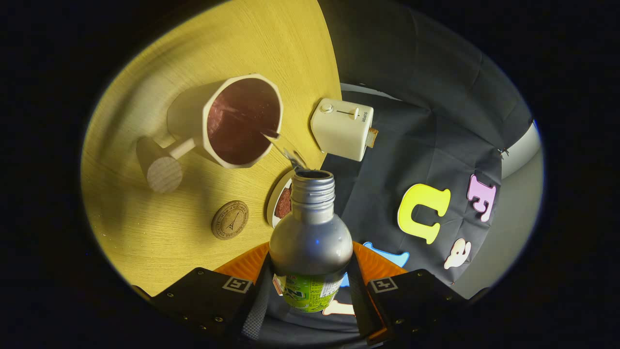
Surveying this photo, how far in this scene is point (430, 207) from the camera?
0.624 meters

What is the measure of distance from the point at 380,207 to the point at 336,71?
669mm

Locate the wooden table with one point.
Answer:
(159, 218)

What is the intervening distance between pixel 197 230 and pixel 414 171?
84.8 cm

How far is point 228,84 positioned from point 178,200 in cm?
16.7

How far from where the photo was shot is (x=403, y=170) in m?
0.684

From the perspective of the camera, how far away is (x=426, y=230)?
60.1 centimetres

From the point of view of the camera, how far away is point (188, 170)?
148 mm

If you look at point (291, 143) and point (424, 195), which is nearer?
point (291, 143)

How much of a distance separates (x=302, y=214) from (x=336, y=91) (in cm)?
58.6

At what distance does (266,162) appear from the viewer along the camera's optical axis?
0.972 feet

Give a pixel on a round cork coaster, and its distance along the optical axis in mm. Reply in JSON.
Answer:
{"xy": [230, 219], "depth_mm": 239}

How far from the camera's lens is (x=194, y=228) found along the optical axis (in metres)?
0.172

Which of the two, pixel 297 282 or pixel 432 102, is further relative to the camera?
pixel 432 102

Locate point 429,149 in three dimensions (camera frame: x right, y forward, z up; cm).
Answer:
(62.8, 68.1, 19.5)

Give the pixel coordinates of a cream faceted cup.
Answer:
(227, 120)

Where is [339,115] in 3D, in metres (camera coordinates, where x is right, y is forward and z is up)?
(0.065, 0.364, 0.189)

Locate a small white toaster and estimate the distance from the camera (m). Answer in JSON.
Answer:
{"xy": [342, 129], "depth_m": 0.368}

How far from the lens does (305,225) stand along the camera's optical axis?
0.097 meters

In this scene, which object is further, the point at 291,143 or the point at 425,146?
the point at 425,146

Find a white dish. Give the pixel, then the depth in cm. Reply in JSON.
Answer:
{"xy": [279, 198], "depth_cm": 34.8}

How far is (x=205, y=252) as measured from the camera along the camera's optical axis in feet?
0.636

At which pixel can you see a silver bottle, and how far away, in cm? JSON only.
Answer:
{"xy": [310, 233], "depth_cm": 9.5}
